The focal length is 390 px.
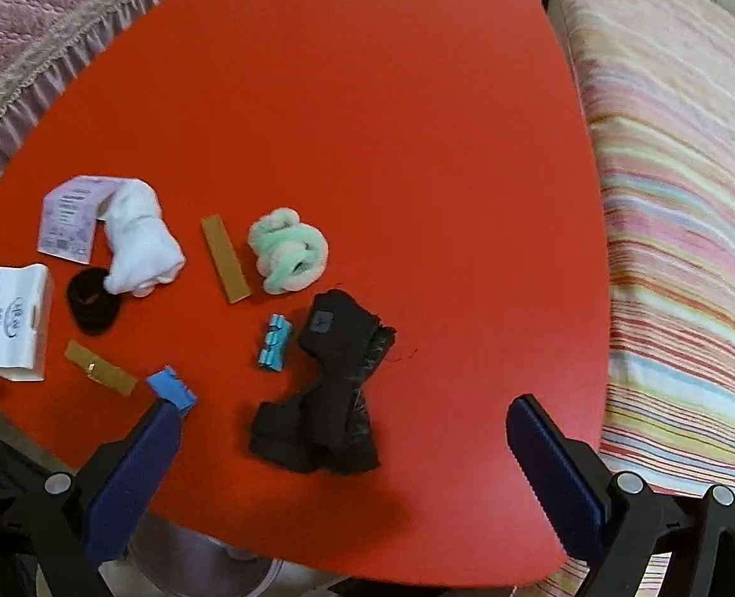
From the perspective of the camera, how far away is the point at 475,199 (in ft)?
0.755

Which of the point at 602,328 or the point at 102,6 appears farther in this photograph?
the point at 102,6

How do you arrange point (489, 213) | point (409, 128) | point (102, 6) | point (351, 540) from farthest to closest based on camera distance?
point (102, 6)
point (409, 128)
point (489, 213)
point (351, 540)

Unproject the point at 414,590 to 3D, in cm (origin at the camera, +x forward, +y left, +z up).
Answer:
(47.2, -8.0, -44.6)

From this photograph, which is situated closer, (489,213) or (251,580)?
(489,213)

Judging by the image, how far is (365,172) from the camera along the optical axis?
23.6cm

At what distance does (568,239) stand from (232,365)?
0.209 metres

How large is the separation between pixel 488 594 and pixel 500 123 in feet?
1.364

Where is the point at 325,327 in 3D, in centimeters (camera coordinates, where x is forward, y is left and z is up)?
(16.2, 1.7, -1.2)

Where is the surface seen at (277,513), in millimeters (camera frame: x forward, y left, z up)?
(158, 40, -100)

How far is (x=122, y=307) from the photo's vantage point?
0.196 metres

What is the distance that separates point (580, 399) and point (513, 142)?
0.180 m

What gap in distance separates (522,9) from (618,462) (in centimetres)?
49.7

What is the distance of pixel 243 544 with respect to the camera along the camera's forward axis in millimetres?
150

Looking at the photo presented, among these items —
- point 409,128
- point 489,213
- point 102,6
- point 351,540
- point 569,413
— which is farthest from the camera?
point 102,6

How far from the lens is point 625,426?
0.241 metres

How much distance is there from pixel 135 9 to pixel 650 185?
2.386ft

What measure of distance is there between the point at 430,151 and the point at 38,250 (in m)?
0.290

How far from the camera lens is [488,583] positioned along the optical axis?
0.476 ft

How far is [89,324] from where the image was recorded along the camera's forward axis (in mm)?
182

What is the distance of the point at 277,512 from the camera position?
15.8 cm

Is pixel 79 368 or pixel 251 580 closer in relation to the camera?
pixel 79 368

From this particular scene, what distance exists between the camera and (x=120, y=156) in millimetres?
245
